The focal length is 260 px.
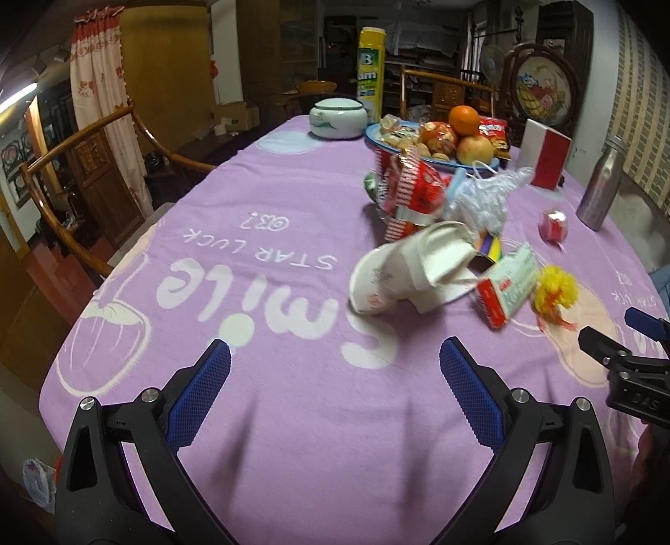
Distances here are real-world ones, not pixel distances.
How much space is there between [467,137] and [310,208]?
375mm

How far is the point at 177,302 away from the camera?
217mm

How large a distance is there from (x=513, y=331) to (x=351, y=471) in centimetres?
18.3

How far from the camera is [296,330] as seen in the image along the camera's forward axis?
20.1cm

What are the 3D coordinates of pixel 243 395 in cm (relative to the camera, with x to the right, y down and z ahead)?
(-6.6, 9.1, 16.1)

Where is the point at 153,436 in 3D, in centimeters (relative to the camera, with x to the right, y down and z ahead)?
(-4.9, 4.5, 4.5)

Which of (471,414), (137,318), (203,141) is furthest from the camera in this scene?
(203,141)

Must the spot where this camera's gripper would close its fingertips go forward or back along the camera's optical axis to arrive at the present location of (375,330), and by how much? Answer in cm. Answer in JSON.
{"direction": "forward", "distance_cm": 7.2}

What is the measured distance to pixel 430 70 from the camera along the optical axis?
3.42 m

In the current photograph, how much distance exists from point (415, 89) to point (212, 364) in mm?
4789

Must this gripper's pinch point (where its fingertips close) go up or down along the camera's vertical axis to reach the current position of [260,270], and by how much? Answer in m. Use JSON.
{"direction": "up", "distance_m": 0.033}

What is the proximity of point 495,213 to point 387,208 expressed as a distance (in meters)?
0.12

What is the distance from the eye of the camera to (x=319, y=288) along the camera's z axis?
23.3 cm

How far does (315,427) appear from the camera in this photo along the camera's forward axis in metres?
0.15

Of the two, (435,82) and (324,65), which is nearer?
(435,82)

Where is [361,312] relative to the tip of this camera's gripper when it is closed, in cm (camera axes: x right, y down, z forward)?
(2.1, 0.1, 7.8)

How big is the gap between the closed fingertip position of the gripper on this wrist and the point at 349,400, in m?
0.07

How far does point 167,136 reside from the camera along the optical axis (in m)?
1.50

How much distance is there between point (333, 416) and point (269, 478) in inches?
2.48

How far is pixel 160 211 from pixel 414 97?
4.25 meters

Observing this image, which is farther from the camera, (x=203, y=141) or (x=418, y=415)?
(x=203, y=141)

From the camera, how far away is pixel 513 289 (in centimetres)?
19.5

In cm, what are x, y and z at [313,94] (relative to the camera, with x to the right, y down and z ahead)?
(-17.7, -141.2, 175.8)

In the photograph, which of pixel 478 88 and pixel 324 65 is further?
pixel 324 65

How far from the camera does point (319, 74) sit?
2.69 metres

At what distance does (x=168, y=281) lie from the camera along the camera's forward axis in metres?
0.23

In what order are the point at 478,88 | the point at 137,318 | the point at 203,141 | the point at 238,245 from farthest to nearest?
the point at 203,141 > the point at 478,88 > the point at 238,245 > the point at 137,318
